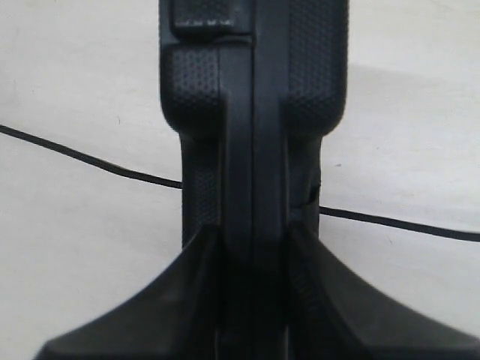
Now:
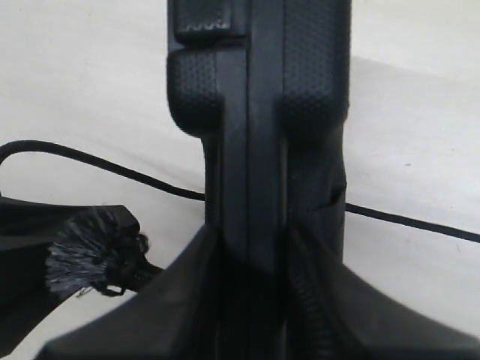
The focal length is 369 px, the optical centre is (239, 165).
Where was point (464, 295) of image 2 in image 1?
[399, 285]
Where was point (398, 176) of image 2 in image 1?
[331, 177]
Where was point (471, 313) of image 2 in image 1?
[407, 301]
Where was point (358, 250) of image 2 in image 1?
hidden
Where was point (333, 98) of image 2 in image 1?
on the gripper
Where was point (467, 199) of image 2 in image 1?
[394, 193]
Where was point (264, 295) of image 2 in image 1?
moved
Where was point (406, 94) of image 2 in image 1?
hidden
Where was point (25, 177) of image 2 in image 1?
out of view
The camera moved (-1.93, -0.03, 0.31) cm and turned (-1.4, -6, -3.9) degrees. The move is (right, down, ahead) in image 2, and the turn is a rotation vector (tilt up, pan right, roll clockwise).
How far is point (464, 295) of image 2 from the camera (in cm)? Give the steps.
Same point in image 1: (399, 285)
Lens distortion: small
Corrected for the turn = (399, 285) rotated by (1.4, 6, 3.9) degrees = (437, 293)
Shift in x = 437 - 464 = -27 px
Pixels from centre = 437 - 239 = 198 px
Depth = (focal length * move right - pixels from centre * move ahead) / shift = (369 * (-1.93) - 198 * 0.31) / (-27) = (-712.17 - 61.38) / (-27) = -773.55 / (-27) = 28.6 cm
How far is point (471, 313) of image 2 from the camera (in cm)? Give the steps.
Same point in image 1: (407, 301)
Lens distortion: small
Corrected for the turn = (407, 301) rotated by (1.4, 6, 3.9) degrees = (444, 311)
Shift in x = 444 - 471 = -27 px
Pixels from centre = 444 - 239 = 205 px
Depth = (focal length * move right - pixels from centre * move ahead) / shift = (369 * (-1.93) - 205 * 0.31) / (-27) = (-712.17 - 63.55) / (-27) = -775.72 / (-27) = 28.7 cm
